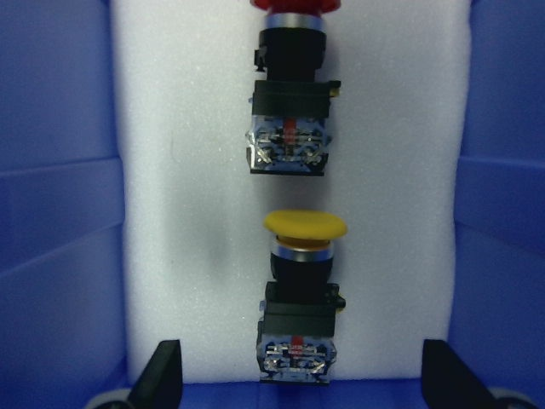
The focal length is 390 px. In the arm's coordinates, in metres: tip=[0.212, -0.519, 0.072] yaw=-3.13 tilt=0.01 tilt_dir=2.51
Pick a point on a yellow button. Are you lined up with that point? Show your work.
Yellow button: at (305, 225)
Spot straight below the gripper: (302, 328)
Gap right in the picture ≈ 0.003 m
Gap up in the picture ≈ 0.046 m
Picture right, in the arm's axes = (cos(yaw), sin(yaw)) = (cos(-3.13), sin(-3.13)) = (-1.000, -0.012)
Picture up, in the arm's axes = (-sin(yaw), cos(yaw)) = (0.012, -1.000)
Move = gap right * picture right + gap up * picture up = 0.003 * (-1.000, -0.012) + 0.046 * (0.012, -1.000) = (-0.002, -0.046) m
Goal = tip + move = (0.212, -0.519) + (-0.002, -0.046) = (0.210, -0.565) m
Distance to move = sqrt((-0.002)^2 + (-0.046)^2) = 0.046 m
Lined up (within 0.02 m)? 0.046 >= 0.02, so no
